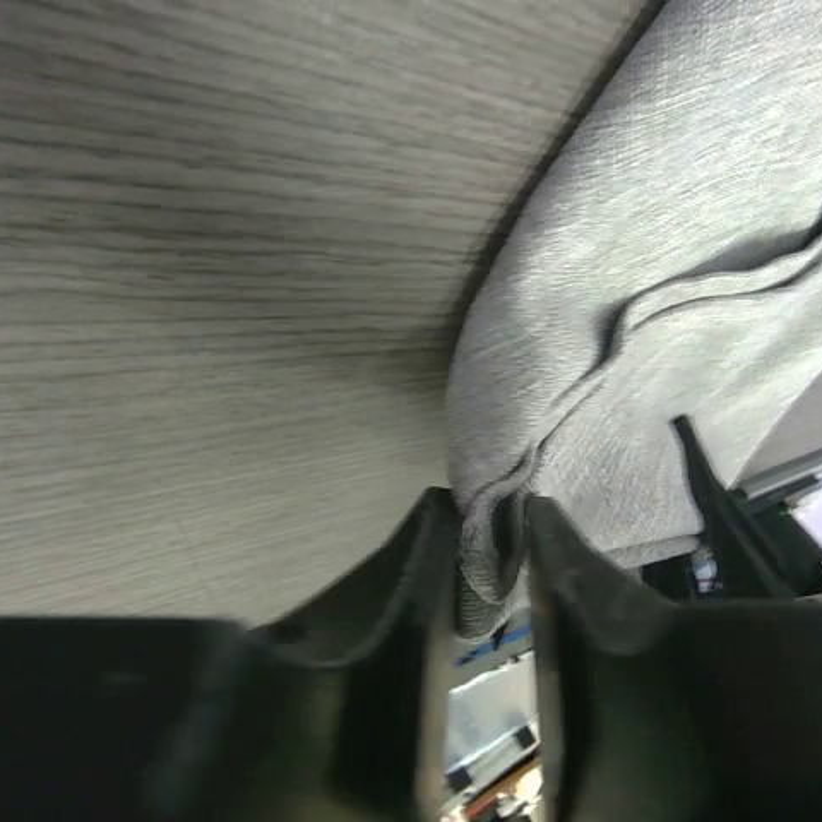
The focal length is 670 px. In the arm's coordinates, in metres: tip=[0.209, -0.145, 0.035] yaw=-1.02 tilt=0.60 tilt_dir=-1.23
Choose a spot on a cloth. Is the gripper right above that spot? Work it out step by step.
Cloth: at (786, 166)
Where the gripper would land: (431, 416)
Offset right in the image ≈ 0.094 m
Offset up in the image ≈ 0.038 m
Image right, in the arm's axes = (cos(yaw), sin(yaw)) = (cos(-1.02), sin(-1.02)) = (0.523, -0.852)
Image up, in the arm's axes = (-sin(yaw), cos(yaw)) = (0.852, 0.523)
Move = offset right × image right + offset up × image up = 0.094 × (0.523, -0.852) + 0.038 × (0.852, 0.523) = (0.082, -0.060) m
Target = tip + move = (0.209, -0.145) + (0.082, -0.060) = (0.291, -0.205) m
Length of the move = √(0.082² + (-0.060)²) = 0.102 m
Lined up (within 0.02 m)? 0.102 ≥ 0.02, so no
